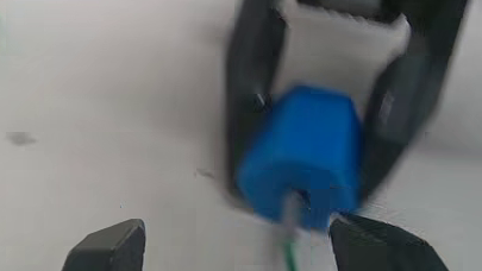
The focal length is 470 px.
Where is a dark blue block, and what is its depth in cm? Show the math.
Location: (306, 150)
Endpoints: (252, 144), (357, 167)
Apparent size = √((357 − 252)² + (167 − 144)²) = 107 px
Real size ≈ 2.8 cm
Distance from the camera = focal length × real size / apparent size = 470 × 2.8 / 107 = 12.3 cm
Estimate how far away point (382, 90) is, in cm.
12.8
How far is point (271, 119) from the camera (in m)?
0.13
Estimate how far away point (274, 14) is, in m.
0.14
